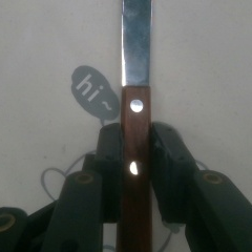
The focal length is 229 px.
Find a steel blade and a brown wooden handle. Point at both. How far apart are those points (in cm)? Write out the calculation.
Steel blade: at (136, 37), depth ≈ 9.2 cm
Brown wooden handle: at (135, 157), depth ≈ 8.9 cm
Difference across the image ≈ 4.8 cm
Depth difference = 9.2 − 8.9 = 0.3 cm
Total distance = √(difference across the image² + depth difference²) = √(4.8² + 0.3²) = 4.8 cm
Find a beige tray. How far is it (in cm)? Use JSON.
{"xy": [234, 79], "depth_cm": 11.1}
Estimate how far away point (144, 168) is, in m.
0.089
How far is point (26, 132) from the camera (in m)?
0.124
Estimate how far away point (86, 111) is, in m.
0.120
